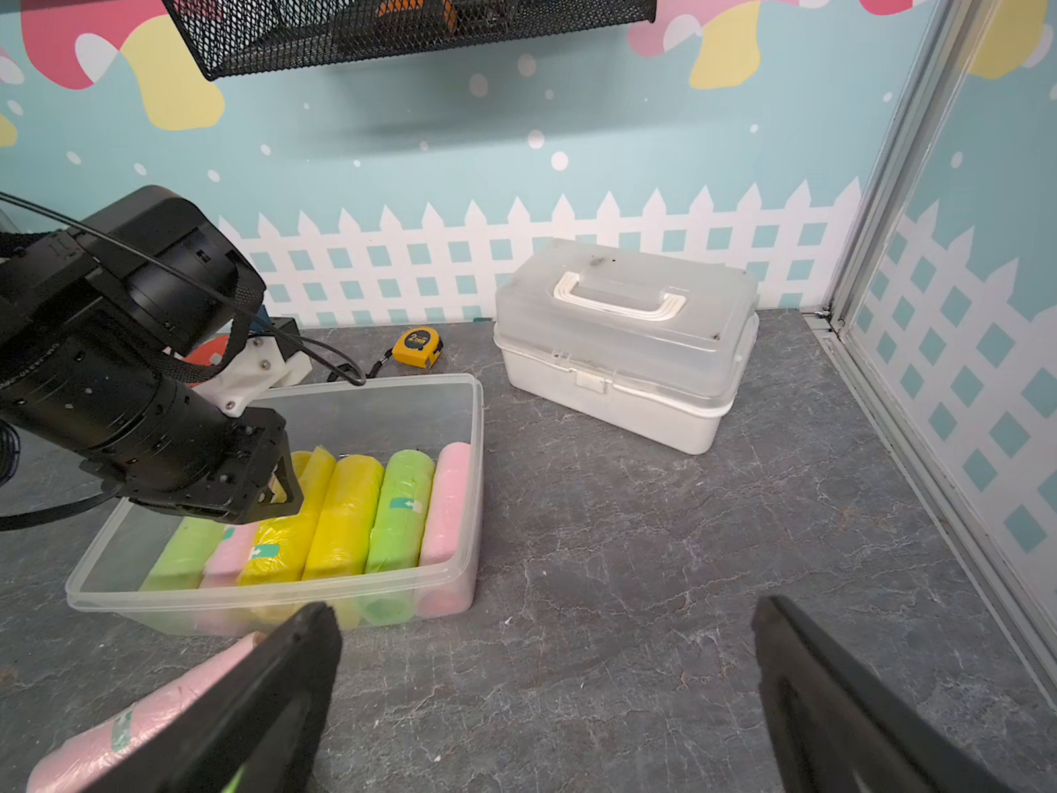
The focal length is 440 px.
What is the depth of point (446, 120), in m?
0.548
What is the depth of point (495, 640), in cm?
36.1
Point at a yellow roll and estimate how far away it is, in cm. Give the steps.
Pixel: (341, 540)
Endpoints: (320, 513), (370, 527)
Size in the image = sqrt((370 - 320)^2 + (527 - 513)^2) = 52 px
Real size ≈ 4.8 cm
Distance from the camera = focal length * real size / size in the image = 440 * 4.8 / 52 = 40.6 cm
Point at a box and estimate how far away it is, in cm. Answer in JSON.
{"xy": [376, 601], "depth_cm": 33.5}
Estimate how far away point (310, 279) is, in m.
0.688
